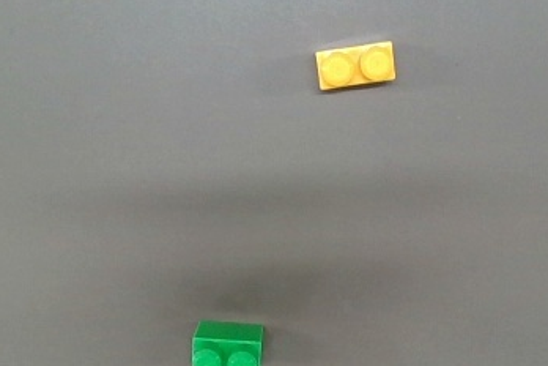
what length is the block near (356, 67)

0.062 metres.

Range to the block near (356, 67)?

0.496 metres.

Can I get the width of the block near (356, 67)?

0.032 metres.

